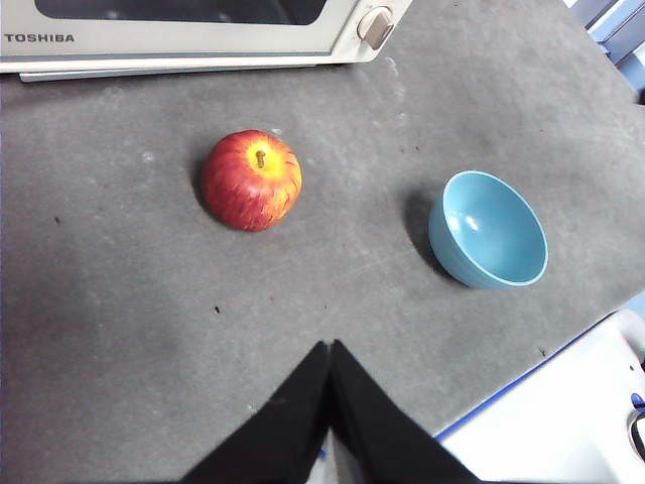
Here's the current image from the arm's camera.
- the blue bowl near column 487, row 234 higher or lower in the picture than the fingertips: Higher
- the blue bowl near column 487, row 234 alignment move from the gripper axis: Right 166 millimetres / down 91 millimetres
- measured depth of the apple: 336 millimetres
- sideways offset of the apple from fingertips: Left 60 millimetres
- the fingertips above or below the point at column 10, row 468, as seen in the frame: Above
